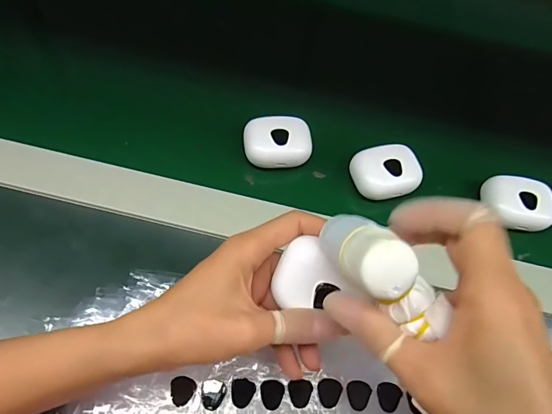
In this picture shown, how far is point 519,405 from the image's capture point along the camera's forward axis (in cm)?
14.3

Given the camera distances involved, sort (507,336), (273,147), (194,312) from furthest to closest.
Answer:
(273,147) → (194,312) → (507,336)

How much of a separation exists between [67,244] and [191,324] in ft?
0.53

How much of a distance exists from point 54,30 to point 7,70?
0.12m

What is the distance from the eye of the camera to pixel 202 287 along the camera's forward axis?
7.79 inches

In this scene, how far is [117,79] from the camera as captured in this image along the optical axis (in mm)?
733

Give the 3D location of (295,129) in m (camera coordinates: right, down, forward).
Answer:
(0.017, -0.068, 0.349)

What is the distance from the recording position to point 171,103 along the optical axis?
2.690ft

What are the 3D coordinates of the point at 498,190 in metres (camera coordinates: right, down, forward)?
(0.193, -0.014, 0.348)

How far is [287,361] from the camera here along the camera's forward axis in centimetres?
22.0

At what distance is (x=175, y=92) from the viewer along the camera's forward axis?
792mm

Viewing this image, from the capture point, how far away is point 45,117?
66.3 cm

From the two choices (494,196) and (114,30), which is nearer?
(494,196)

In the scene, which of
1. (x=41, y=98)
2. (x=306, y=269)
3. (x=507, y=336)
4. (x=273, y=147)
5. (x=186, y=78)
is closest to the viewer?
(x=507, y=336)

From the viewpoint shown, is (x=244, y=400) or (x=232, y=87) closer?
(x=244, y=400)

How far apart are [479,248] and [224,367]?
181mm

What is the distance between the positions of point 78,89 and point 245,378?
2.084 feet

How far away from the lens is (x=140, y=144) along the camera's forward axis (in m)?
0.83

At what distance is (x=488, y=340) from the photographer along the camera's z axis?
0.494 ft

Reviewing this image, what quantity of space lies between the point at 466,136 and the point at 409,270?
839 millimetres

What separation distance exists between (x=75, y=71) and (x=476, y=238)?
0.71 m

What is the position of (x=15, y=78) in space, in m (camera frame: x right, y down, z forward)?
(-0.391, -0.192, 0.586)

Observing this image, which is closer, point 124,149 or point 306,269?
point 306,269
